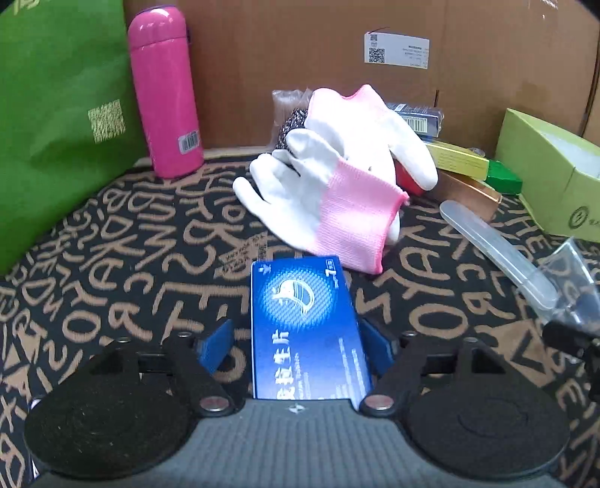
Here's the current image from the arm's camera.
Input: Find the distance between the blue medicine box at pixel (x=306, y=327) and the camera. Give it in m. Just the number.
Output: 0.136
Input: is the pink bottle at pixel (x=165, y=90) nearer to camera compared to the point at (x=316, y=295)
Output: nope
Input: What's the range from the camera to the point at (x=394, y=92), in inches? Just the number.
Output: 11.3
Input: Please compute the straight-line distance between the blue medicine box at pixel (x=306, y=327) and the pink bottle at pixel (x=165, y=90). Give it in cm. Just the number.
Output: 26.4
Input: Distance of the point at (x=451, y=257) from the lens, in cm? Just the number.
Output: 20.1
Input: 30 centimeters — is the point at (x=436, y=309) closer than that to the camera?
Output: yep
